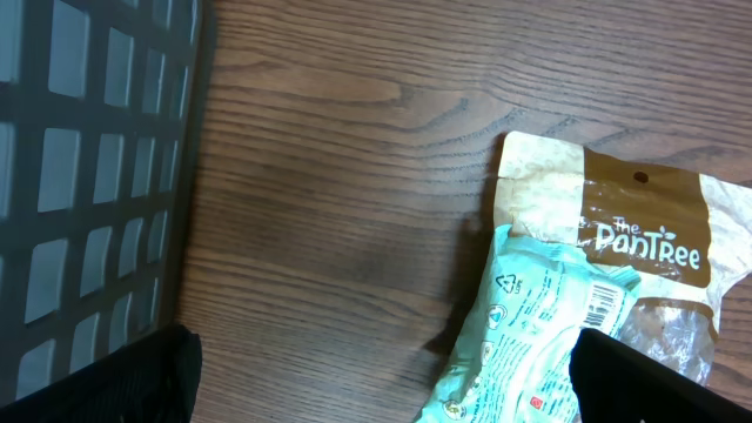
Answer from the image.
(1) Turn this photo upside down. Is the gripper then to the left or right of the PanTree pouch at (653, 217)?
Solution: Right
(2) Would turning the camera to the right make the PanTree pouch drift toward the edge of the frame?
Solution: No
